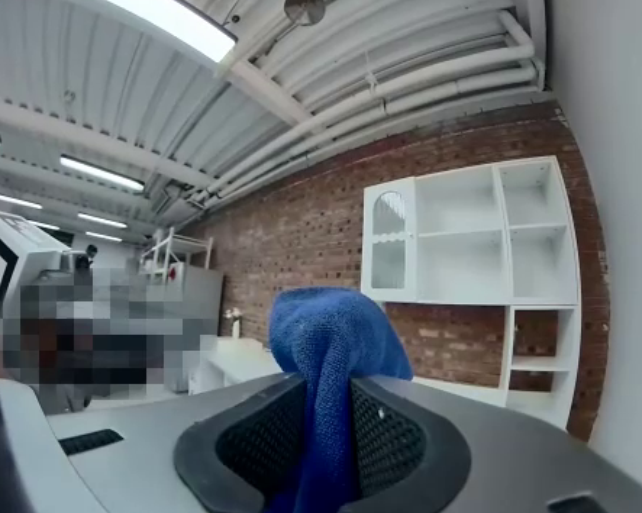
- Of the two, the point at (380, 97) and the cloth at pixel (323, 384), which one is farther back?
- the point at (380, 97)
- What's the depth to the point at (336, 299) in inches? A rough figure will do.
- 5 inches
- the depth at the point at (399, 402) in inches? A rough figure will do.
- 3 inches
